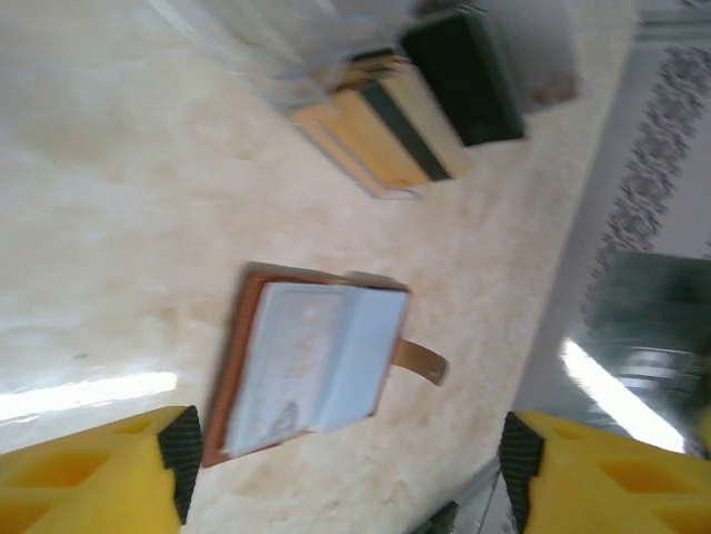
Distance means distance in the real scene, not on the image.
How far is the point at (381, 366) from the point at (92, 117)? around 23.9 centimetres
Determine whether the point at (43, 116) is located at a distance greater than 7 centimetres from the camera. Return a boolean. true
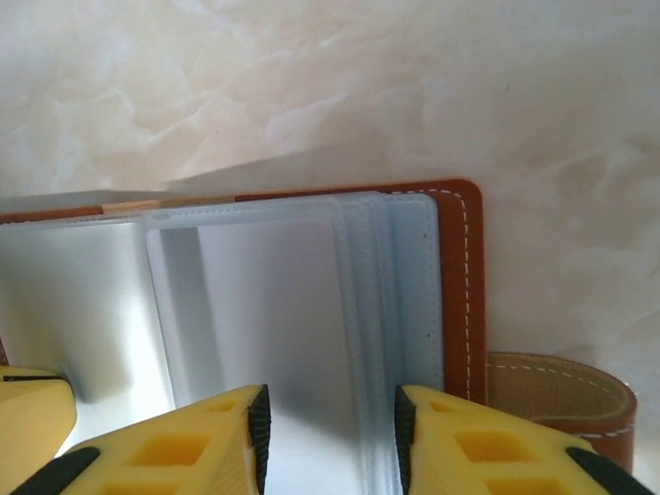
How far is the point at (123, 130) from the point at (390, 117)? around 7.5 centimetres
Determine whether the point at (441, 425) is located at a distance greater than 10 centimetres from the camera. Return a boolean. false
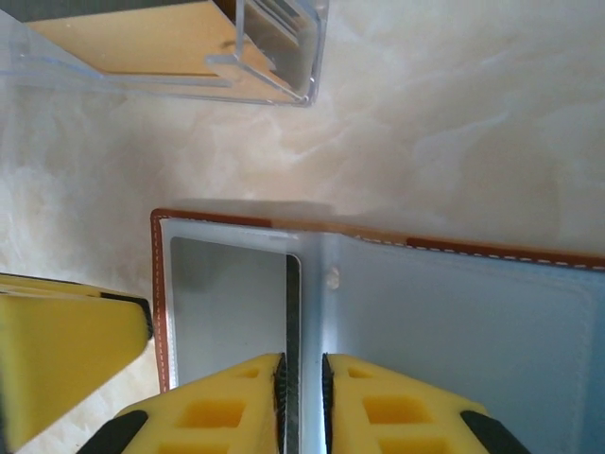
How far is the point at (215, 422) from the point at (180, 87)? around 11.1 centimetres
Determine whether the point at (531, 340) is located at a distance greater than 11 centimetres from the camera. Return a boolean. false
